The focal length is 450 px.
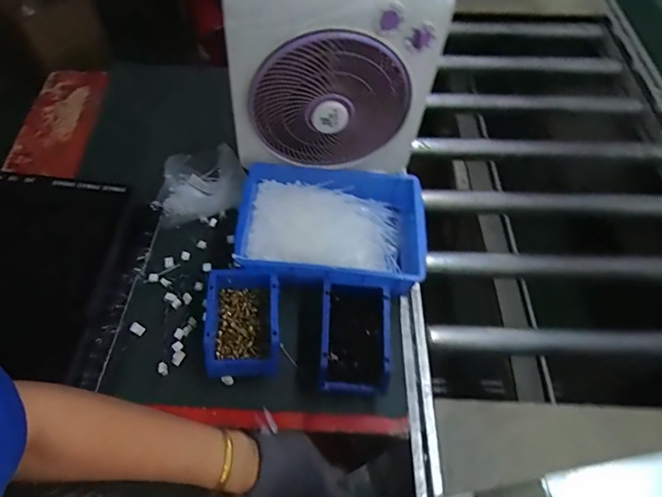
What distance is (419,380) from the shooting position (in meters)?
0.723

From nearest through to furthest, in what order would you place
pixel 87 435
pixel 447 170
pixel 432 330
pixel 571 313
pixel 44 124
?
pixel 87 435, pixel 432 330, pixel 44 124, pixel 571 313, pixel 447 170

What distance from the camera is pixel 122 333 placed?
66.8 centimetres

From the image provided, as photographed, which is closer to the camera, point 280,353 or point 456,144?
point 280,353

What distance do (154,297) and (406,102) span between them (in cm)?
52.7

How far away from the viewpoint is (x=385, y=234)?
0.806 m

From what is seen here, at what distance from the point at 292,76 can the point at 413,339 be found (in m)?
0.461

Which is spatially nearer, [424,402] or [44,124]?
[424,402]

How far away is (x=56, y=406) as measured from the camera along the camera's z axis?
1.108 feet

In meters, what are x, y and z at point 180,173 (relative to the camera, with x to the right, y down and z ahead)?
(-0.292, -0.145, 0.846)

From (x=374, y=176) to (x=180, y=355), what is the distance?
448 millimetres

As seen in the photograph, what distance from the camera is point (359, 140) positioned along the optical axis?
32.01 inches

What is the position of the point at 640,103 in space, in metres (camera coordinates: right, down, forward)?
(0.740, -0.349, 1.154)

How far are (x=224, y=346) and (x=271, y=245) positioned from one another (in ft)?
0.593

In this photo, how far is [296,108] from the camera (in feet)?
2.416

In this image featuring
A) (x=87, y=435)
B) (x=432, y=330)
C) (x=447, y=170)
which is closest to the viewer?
(x=87, y=435)

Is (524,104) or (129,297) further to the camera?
(524,104)

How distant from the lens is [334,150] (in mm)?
825

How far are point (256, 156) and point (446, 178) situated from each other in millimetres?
628

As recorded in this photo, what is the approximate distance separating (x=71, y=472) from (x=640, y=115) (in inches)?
51.96

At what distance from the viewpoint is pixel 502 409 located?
0.692m

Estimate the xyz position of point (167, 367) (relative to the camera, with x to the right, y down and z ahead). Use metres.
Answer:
(-0.248, 0.180, 0.658)

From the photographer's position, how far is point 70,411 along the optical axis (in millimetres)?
345
